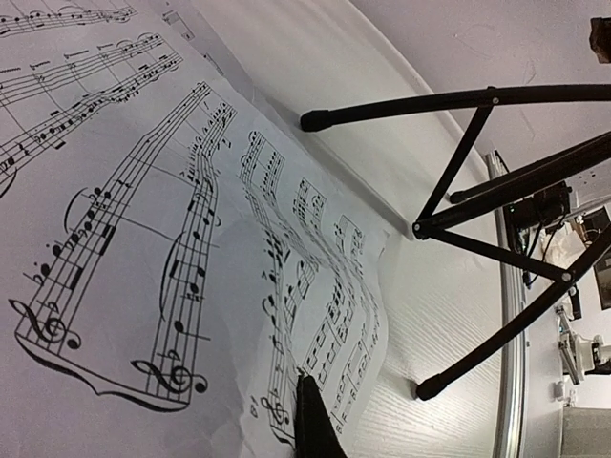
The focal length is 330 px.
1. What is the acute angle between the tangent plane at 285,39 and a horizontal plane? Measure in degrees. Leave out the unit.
0
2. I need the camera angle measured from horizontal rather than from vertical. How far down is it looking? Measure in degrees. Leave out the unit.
46
